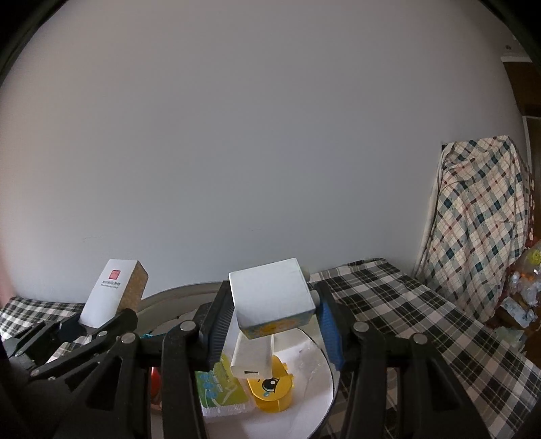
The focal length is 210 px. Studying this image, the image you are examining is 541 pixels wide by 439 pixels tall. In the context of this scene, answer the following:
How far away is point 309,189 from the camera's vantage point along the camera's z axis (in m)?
0.35

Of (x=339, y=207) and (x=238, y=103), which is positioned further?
(x=339, y=207)

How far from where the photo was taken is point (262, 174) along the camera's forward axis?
32.7 centimetres

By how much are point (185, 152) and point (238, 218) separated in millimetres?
140

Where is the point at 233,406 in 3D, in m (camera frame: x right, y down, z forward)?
(-0.033, 0.145, 0.126)

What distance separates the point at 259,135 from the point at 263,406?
0.36 m

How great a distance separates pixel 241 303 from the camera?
93 mm

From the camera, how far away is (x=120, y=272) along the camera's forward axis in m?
0.14

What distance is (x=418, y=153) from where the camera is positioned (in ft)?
1.27

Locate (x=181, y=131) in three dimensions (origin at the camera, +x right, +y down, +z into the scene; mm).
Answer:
(-143, -159, 277)

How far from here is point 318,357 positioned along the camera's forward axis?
19.6 centimetres

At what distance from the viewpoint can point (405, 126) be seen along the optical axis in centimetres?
36.0

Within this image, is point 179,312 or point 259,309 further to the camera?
point 179,312

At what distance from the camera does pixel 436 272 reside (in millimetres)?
411

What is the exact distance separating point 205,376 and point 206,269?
0.22 meters

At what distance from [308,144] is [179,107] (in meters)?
0.23

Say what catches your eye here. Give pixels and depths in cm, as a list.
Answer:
- green-white packet (219, 387): 14.2 cm
- white charger block (253, 354): 16.3 cm
- tin (162, 297): 24.9 cm
- yellow duck toy (270, 387): 14.4 cm

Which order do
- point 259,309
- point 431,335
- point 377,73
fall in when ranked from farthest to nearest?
point 377,73 → point 431,335 → point 259,309
